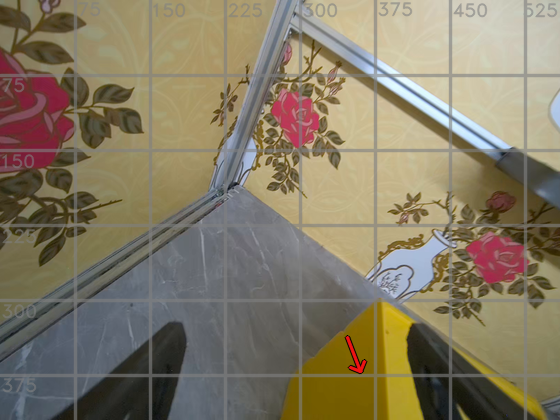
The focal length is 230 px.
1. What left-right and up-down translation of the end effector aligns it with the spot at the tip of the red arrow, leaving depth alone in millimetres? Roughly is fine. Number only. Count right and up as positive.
65, -142
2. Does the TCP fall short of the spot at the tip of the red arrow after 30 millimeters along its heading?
yes
